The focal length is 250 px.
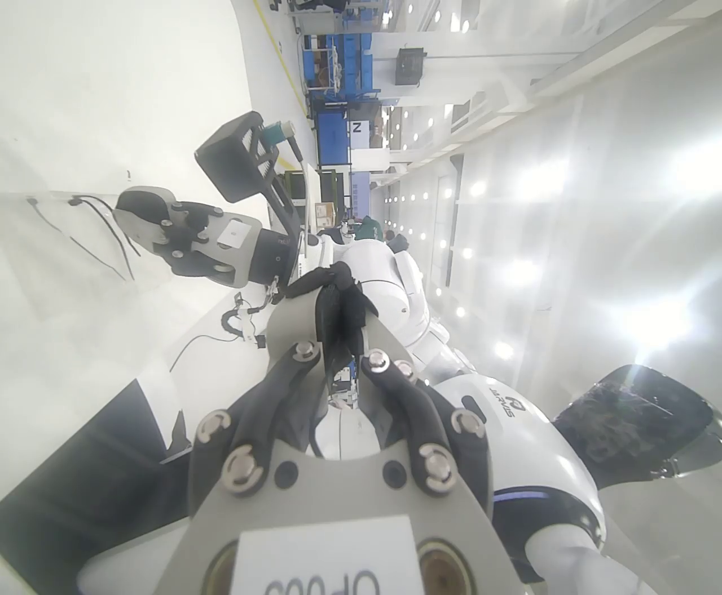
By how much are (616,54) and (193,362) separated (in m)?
5.341

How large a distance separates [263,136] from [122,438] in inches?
31.31

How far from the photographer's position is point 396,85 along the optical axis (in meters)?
4.706

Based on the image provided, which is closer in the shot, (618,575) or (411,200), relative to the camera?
(618,575)

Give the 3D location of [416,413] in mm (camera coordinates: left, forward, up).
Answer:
(-20, 72, -34)

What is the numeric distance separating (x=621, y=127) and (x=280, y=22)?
459.4 centimetres

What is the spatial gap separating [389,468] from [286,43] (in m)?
5.399

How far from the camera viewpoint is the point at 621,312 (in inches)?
120.69

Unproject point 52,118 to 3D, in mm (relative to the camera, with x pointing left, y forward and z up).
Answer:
(249, 212, 150)

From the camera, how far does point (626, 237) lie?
296.0 cm

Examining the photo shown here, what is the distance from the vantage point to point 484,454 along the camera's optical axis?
6.6 cm

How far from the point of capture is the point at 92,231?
0.241m

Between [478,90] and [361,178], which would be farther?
[361,178]

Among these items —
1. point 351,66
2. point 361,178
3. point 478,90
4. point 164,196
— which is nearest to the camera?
point 164,196

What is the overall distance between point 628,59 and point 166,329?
5175mm

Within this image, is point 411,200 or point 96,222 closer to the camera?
point 96,222

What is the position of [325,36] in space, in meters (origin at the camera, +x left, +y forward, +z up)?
(0.405, 4.617, 4.757)

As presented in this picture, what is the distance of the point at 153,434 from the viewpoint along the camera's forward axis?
2.227ft

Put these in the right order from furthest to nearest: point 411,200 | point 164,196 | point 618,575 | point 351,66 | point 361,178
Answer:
point 411,200 > point 361,178 > point 351,66 > point 618,575 > point 164,196

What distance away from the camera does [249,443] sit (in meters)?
0.065

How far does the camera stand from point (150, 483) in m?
0.602

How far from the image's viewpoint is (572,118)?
3441 millimetres

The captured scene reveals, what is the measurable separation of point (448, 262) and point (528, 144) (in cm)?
262.9
